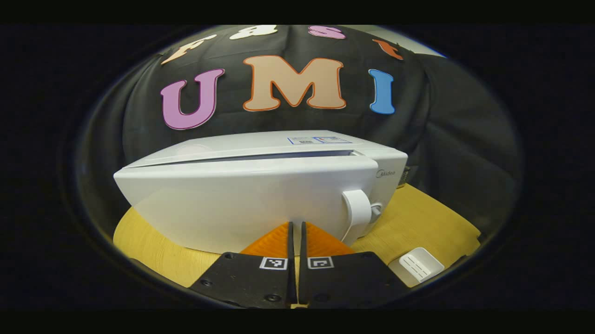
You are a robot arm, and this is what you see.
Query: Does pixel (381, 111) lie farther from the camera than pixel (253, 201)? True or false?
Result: true
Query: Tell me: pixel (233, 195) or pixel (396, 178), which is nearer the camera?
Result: pixel (233, 195)
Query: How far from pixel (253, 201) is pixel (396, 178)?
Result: 0.185 meters
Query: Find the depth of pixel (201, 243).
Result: 0.161 meters
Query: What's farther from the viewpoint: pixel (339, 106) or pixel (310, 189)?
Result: pixel (339, 106)
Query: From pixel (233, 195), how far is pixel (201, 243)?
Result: 0.138 meters
